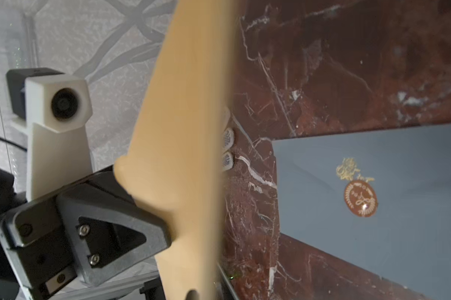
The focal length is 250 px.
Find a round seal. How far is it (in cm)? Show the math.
Pixel: (360, 197)
Endpoints: (360, 180), (360, 216)
Apparent size = 216 - 180 = 36 px
True size ≈ 2.9 cm
Distance = focal length * true size / apparent size = 250 * 2.9 / 36 = 20.1 cm
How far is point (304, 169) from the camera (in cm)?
27.3
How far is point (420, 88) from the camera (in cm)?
17.0
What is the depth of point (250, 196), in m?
0.39
